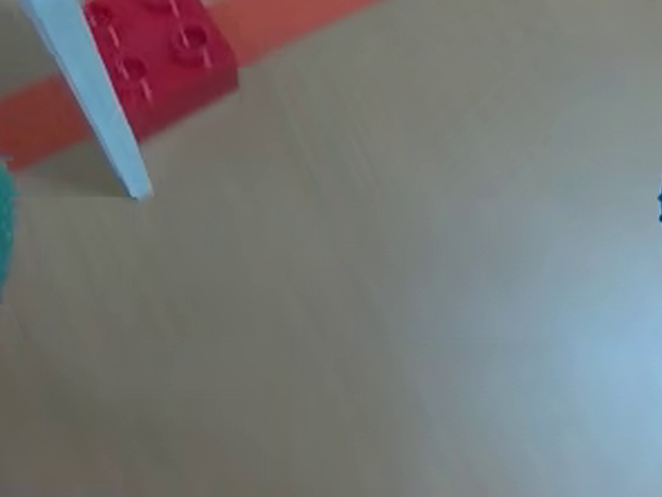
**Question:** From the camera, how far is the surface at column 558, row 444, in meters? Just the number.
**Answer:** 0.219

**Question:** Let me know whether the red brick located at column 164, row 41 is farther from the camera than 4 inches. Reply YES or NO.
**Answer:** YES

